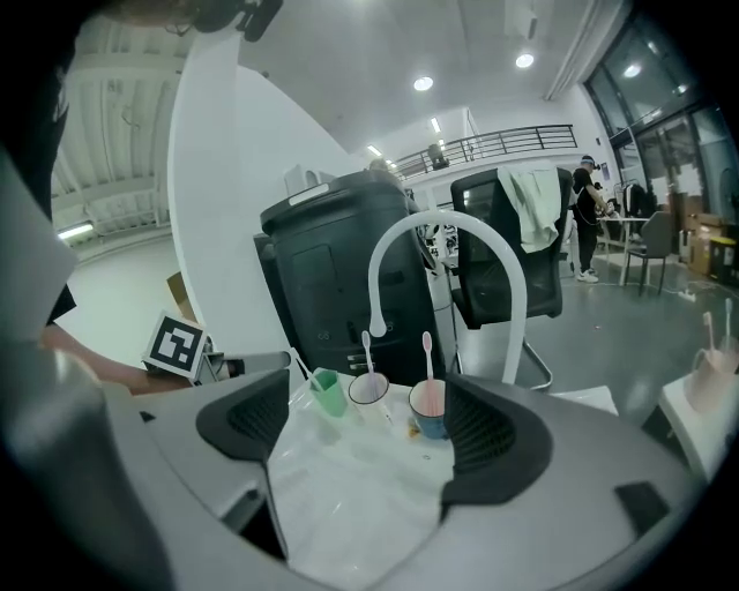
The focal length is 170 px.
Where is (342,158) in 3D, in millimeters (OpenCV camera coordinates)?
(-439, -2302, 2605)

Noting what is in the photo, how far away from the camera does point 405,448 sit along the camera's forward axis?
0.248m

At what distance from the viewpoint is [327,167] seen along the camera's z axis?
2.178 m

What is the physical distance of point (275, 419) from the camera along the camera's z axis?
0.065 metres

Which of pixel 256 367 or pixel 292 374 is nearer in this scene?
pixel 256 367

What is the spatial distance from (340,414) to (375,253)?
35.4 centimetres

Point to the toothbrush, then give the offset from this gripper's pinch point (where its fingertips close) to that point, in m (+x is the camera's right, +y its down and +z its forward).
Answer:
(427, 349), offset (0.110, 0.047, 0.173)

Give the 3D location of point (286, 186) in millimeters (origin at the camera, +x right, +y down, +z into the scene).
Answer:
(-876, -1132, 1633)

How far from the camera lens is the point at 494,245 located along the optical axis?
140 mm

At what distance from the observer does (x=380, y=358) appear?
1.964 feet

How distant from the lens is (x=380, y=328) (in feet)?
0.951

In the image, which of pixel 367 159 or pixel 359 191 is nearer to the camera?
pixel 359 191

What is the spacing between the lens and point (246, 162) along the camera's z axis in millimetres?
1215

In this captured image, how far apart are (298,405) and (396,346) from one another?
35.7cm

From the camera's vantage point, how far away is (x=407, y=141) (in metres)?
4.280

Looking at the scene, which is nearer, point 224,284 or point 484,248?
point 224,284

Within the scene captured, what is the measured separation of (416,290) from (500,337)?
109.4 centimetres

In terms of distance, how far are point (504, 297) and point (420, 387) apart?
608mm
